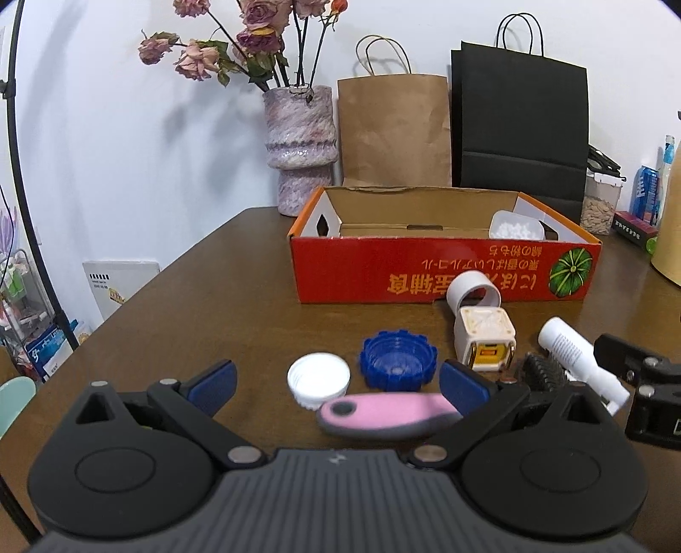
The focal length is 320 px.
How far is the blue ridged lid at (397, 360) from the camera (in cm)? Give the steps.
True span ≈ 5.4 cm
Edges: (359, 360), (437, 360)
Apparent span = 437 - 359 = 78 px
Distance from the camera = focal length · true span / apparent span = 320 · 5.4 / 78 = 22.2 cm
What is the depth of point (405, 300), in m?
0.30
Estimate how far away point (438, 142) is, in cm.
50.8
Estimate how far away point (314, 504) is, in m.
0.04
